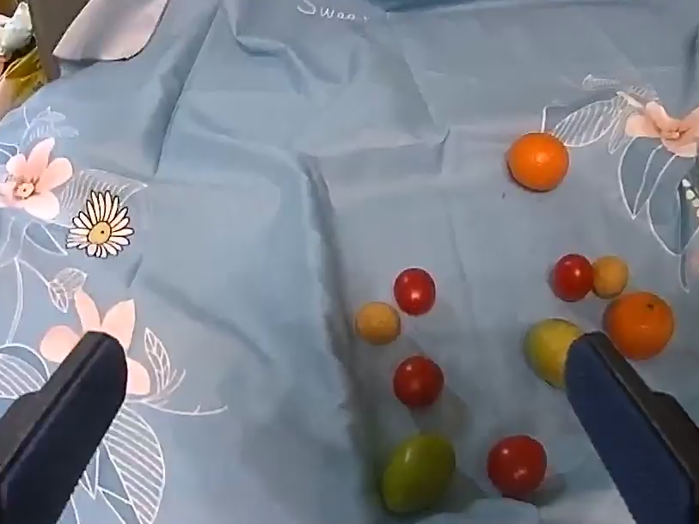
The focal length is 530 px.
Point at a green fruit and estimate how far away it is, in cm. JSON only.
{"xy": [420, 468], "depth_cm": 22.3}
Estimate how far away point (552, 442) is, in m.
0.25
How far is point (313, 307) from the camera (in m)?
0.29
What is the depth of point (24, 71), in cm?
59.1
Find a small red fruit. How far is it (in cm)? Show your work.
Pixel: (420, 379)
Endpoints: (399, 400), (436, 363)
Span in pixels = √((436 - 399)² + (400 - 363)²) = 52 px
True span ≈ 2.8 cm
Distance = focal length · true span / span in pixels = 530 · 2.8 / 52 = 28.5 cm
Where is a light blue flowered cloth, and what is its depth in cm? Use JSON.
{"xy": [319, 100], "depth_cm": 46.5}
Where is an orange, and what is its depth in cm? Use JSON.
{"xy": [640, 321], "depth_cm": 26.5}
